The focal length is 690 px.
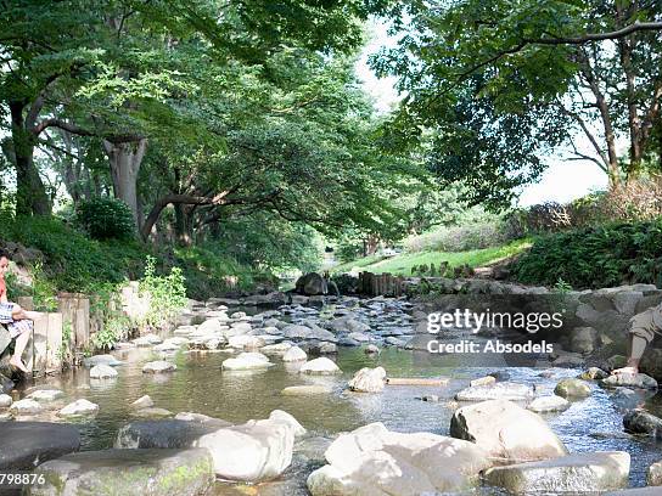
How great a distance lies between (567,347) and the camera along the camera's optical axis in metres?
9.50

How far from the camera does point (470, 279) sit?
1674 cm

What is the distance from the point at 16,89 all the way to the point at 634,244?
36.1 ft

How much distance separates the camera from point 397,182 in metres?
23.1

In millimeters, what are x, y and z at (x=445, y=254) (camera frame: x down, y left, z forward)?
(264, -4552, 27144)

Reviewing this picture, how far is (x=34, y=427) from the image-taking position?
4.66 m

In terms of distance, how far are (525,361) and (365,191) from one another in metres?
13.3

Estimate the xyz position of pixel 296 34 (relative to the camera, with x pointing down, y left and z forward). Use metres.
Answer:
(-3.16, 0.51, 10.19)

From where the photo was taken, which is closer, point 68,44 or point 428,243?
point 68,44

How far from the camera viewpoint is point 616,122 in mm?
18387

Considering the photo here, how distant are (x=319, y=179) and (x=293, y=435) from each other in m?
15.5

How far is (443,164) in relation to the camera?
65.5ft

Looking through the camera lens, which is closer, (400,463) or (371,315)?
(400,463)

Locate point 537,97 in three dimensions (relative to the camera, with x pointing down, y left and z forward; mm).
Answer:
(-2068, -2838, 9410)

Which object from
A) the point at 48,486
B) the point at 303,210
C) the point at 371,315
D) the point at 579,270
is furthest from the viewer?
the point at 303,210

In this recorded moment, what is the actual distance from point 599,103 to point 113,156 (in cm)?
1327

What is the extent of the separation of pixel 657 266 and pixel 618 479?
7567 millimetres

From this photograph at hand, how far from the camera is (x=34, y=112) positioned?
51.7 feet

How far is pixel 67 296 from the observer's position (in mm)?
8776

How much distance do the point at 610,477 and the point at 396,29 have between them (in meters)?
15.6

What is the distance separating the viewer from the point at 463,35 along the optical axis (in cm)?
766

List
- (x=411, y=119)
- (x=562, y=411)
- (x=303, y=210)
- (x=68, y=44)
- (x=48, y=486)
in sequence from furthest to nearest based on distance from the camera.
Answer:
(x=303, y=210)
(x=68, y=44)
(x=411, y=119)
(x=562, y=411)
(x=48, y=486)
